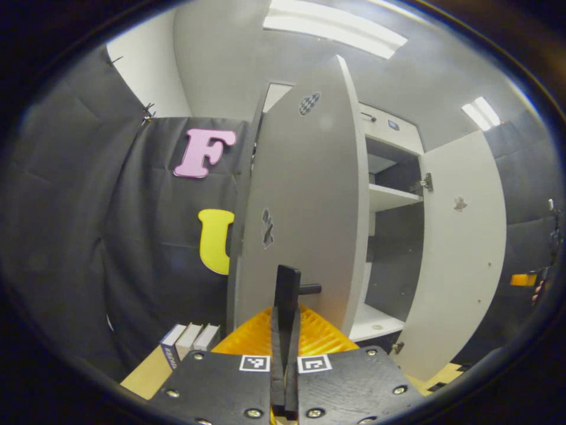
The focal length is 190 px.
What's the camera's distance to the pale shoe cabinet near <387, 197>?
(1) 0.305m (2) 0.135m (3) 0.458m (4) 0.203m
3

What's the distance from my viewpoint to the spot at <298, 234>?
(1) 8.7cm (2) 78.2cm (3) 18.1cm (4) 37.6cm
3

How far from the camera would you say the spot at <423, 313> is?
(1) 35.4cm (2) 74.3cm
1

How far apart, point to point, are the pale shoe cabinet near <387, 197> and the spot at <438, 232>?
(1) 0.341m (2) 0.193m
2

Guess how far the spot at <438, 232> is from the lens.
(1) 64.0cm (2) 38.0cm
2

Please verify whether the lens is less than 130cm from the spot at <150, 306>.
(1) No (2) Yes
2

